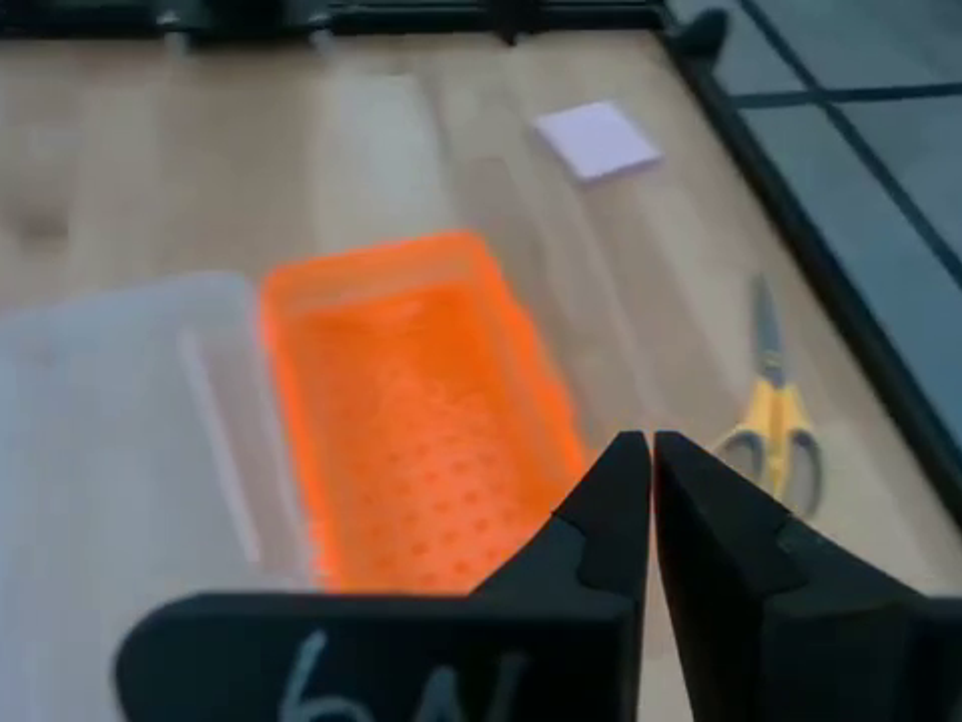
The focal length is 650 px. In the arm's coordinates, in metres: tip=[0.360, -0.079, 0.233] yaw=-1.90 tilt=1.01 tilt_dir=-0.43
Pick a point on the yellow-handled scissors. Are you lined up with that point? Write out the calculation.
Yellow-handled scissors: at (772, 426)
Spot straight below the gripper: (521, 710)
Error right in the picture ≈ 0.148 m
Error up in the picture ≈ 0.163 m
Picture right, in the arm's axes = (cos(yaw), sin(yaw)) = (cos(-1.90), sin(-1.90)) = (-0.323, -0.946)
Picture up, in the arm's axes = (-sin(yaw), cos(yaw)) = (0.946, -0.323)
Move = error right * picture right + error up * picture up = 0.148 * (-0.323, -0.946) + 0.163 * (0.946, -0.323) = (0.106, -0.193) m
Goal = tip + move = (0.360, -0.079) + (0.106, -0.193) = (0.466, -0.272) m
Length of the move = sqrt(0.106^2 + (-0.193)^2) = 0.220 m
Lined up (within 0.02 m)? 0.220 >= 0.02, so no
